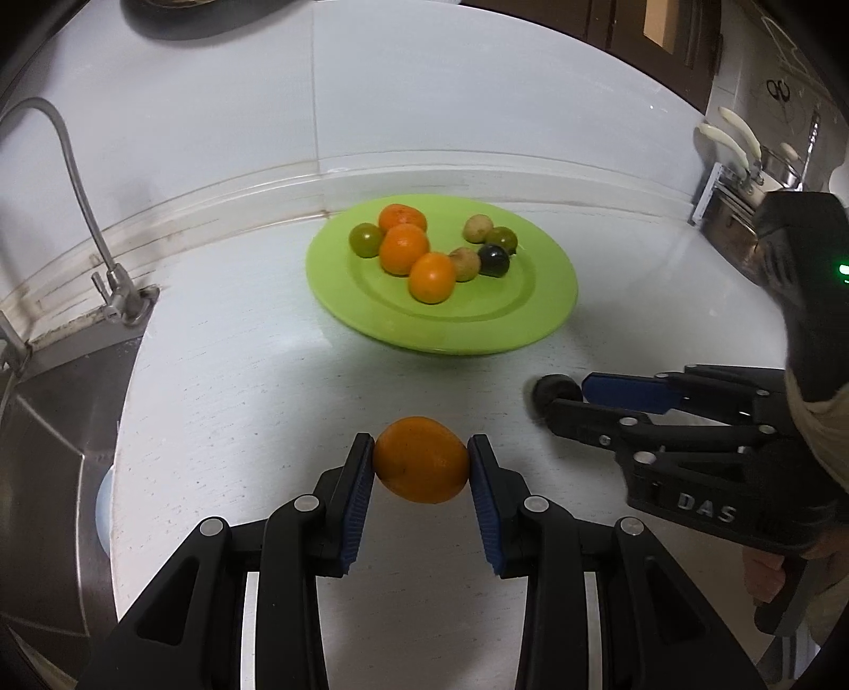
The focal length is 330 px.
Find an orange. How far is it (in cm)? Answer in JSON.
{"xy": [419, 460], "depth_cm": 10.3}
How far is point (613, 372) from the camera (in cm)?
20.7
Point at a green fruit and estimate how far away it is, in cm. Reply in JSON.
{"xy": [366, 238], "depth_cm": 24.6}
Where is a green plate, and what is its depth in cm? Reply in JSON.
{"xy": [491, 315], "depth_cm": 22.3}
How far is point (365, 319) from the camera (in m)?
0.200
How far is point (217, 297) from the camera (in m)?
0.234
